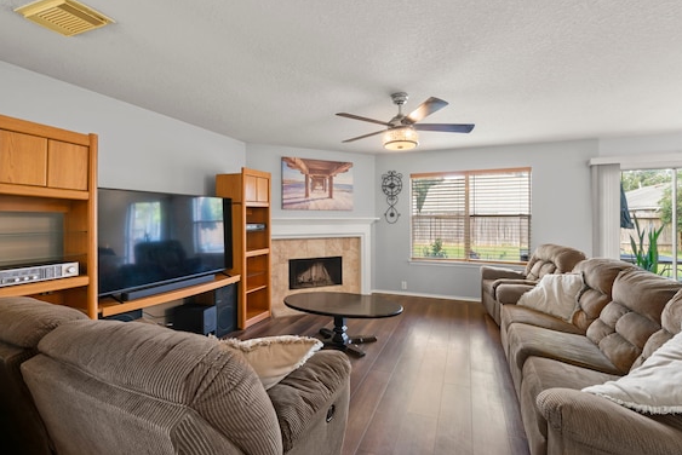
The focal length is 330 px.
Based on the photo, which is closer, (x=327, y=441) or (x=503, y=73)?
(x=327, y=441)

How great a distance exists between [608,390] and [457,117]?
2742mm

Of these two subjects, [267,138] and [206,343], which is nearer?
[206,343]

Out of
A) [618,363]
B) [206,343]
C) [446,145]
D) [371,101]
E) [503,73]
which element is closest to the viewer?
[206,343]

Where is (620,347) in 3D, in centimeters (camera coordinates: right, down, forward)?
(168, 72, 194)

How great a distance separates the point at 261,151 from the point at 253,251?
151 centimetres

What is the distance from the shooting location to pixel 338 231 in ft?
16.7

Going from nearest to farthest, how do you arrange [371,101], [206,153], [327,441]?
[327,441] → [371,101] → [206,153]

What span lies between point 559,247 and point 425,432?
283cm

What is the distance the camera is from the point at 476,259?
507cm

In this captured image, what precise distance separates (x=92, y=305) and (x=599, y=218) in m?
5.65

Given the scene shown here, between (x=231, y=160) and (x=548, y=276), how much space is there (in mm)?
3962

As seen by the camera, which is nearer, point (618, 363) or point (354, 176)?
point (618, 363)

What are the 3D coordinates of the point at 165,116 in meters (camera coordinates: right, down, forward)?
(-1.84, -1.17, 3.41)

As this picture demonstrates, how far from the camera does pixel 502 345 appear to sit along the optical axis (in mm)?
3291

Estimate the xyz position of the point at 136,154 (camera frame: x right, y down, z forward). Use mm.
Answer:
(-1963, -711, 3153)

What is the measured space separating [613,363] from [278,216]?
3.96m

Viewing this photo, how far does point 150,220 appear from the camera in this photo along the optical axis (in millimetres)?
2942

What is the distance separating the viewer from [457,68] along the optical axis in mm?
2254

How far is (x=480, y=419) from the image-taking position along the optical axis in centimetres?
215

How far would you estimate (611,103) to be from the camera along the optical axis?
2.96 m

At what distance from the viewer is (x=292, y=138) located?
4.31m

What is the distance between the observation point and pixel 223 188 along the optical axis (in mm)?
3966
